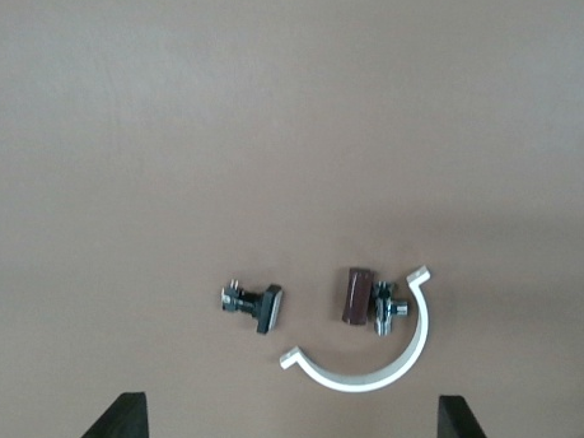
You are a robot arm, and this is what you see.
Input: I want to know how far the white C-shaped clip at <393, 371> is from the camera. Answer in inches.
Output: ~22.0 inches.
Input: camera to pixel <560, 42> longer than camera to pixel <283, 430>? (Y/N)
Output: N.
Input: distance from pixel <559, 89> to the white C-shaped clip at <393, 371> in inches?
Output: ~14.2 inches.
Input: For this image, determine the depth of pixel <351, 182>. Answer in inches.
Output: ~21.3 inches.
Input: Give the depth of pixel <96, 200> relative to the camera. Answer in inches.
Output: ~21.8 inches.
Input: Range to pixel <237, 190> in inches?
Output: ~21.6 inches.
